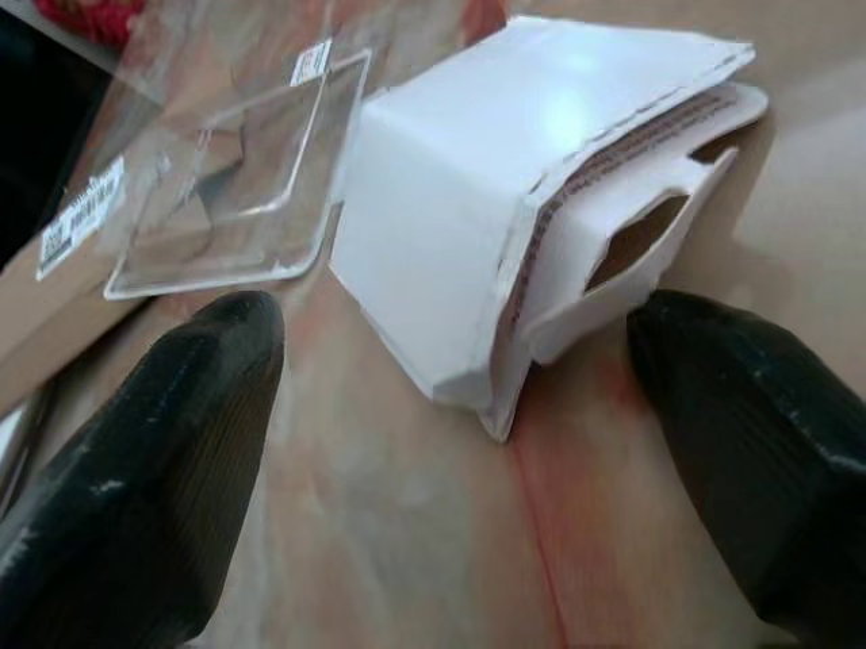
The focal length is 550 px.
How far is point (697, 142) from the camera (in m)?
0.100
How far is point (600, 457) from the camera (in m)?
0.103
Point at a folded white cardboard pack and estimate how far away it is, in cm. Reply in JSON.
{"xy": [543, 189], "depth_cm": 9.2}
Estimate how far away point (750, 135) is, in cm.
10.5
